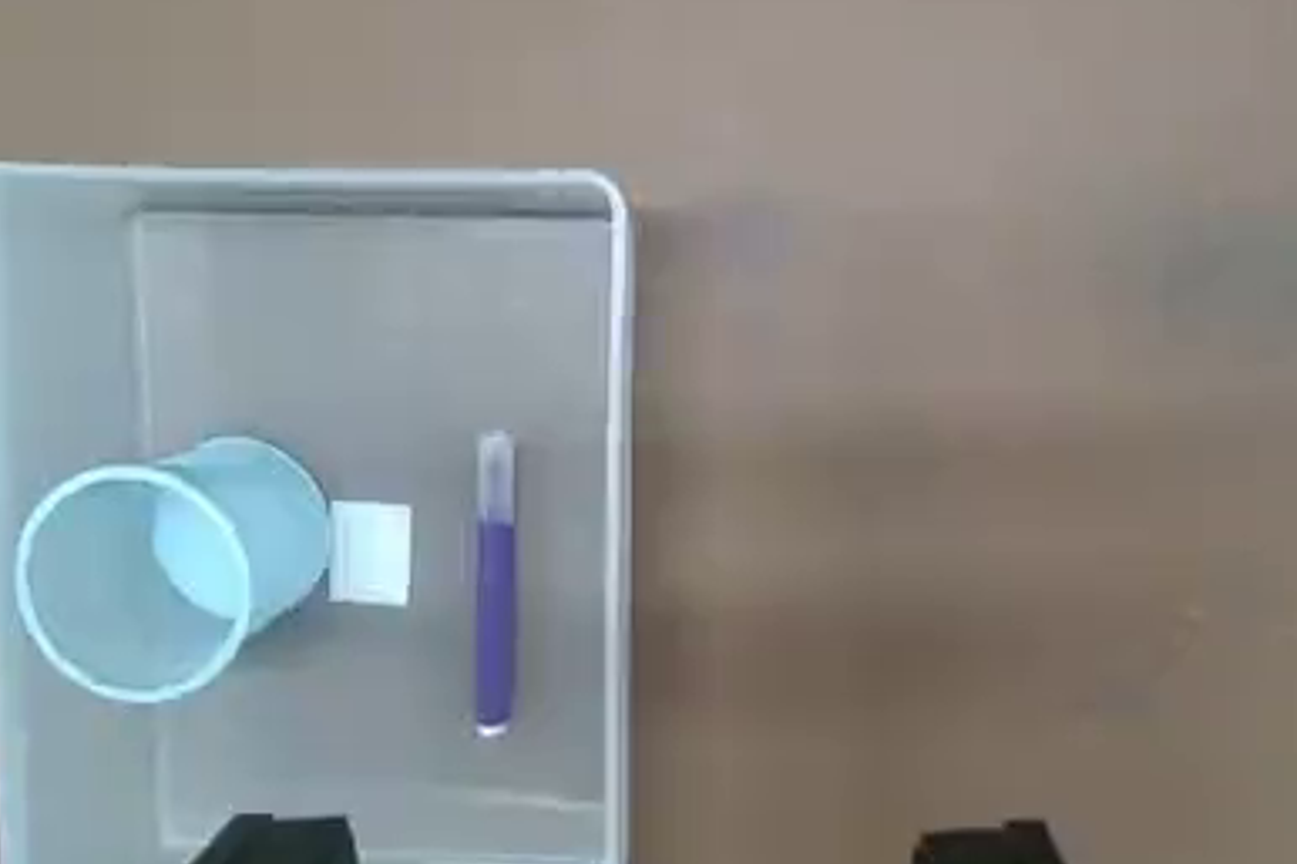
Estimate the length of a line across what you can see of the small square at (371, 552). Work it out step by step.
Physical size ≈ 4.5 cm
Edge pixels: (371, 502), (371, 603)
Apparent size = 603 - 502 = 101 px
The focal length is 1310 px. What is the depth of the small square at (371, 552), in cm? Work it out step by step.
Distance from the camera = focal length × physical size / apparent size = 1310 × 4.5 / 101 = 58.4 cm
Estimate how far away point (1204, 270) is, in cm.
54.8
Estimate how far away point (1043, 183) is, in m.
0.55
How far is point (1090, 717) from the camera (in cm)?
57.6
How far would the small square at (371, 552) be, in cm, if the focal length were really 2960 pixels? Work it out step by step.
Distance from the camera = focal length × physical size / apparent size = 2960 × 4.5 / 101 = 131.9 cm
